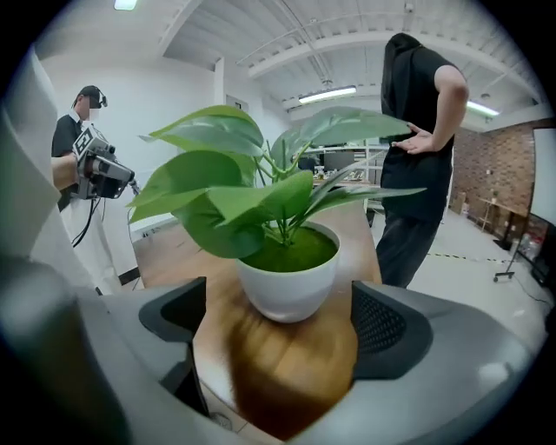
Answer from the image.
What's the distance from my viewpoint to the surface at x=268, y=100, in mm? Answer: 2549 millimetres
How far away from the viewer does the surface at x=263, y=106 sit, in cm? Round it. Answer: 243 centimetres
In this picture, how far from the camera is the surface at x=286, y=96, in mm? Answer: 2698 millimetres
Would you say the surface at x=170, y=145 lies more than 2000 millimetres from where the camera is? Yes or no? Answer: no
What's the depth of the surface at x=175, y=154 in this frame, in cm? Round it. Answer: 127 centimetres
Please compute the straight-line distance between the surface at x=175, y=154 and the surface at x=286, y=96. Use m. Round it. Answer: 3.16 metres
